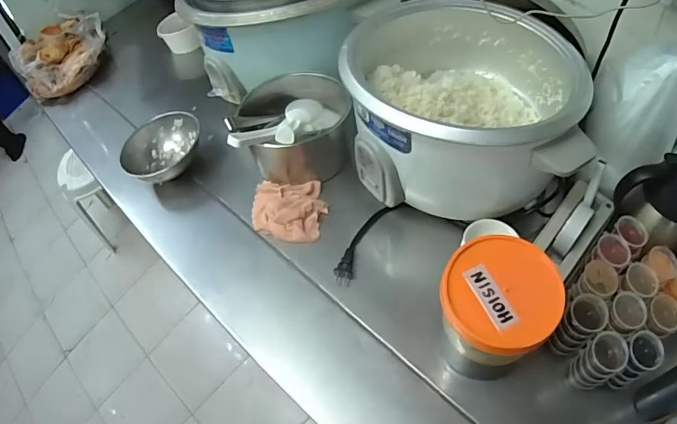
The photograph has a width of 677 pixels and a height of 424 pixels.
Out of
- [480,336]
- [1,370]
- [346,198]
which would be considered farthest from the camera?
[1,370]

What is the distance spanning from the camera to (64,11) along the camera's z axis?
3.994ft

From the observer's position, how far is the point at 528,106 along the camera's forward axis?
733 millimetres

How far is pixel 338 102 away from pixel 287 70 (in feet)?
0.390

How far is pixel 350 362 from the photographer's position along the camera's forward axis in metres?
0.601

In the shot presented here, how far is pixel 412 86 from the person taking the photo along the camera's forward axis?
666mm

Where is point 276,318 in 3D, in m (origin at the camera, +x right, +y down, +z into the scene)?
(-0.094, 0.159, 0.667)

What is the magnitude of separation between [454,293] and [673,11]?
0.579 metres

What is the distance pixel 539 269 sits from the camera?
48.4 centimetres

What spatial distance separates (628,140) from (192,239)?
0.748m

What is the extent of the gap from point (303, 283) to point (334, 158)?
0.768ft

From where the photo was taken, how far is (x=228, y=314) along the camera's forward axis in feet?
2.269

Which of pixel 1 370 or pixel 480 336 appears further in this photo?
pixel 1 370

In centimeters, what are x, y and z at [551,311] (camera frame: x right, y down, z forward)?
(23.5, 10.1, 45.2)

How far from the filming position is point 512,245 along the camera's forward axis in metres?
0.507

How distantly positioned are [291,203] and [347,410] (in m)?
0.347

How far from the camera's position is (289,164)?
78.5 cm

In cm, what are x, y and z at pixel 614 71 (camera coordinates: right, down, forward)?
(43.4, -25.5, 61.9)

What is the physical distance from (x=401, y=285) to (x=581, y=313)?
0.314 metres

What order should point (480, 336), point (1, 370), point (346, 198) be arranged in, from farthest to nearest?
1. point (1, 370)
2. point (346, 198)
3. point (480, 336)

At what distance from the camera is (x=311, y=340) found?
0.634 metres
